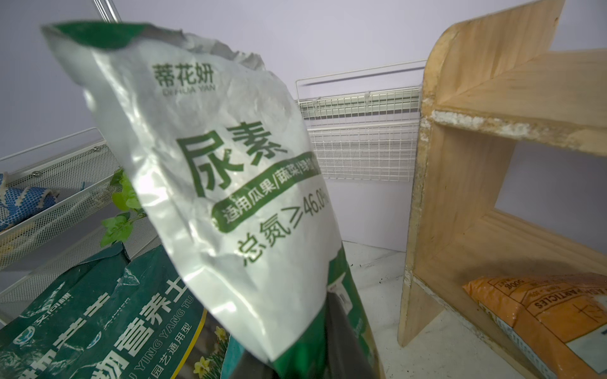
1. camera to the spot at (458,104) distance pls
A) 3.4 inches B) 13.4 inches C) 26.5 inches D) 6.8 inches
D
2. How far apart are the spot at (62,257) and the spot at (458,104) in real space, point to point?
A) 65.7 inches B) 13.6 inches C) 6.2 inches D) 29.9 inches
D
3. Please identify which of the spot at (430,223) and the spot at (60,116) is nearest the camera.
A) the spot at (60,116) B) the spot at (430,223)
B
